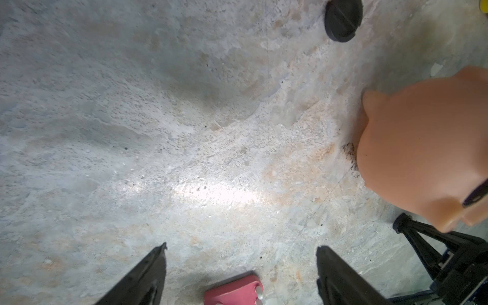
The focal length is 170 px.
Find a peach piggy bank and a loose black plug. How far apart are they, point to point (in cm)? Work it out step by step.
Peach piggy bank: at (422, 147), depth ~ 13.2 cm
Loose black plug: at (343, 19), depth ~ 14.7 cm
Difference in the image plane ~ 11.6 cm
Depth difference = 14.7 - 13.2 = 1.5 cm
Distance = sqrt(difference in the image plane**2 + depth difference**2) = sqrt(11.6**2 + 1.5**2) = 11.7 cm
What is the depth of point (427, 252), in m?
0.263
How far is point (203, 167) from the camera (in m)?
0.155
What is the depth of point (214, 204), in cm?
17.1
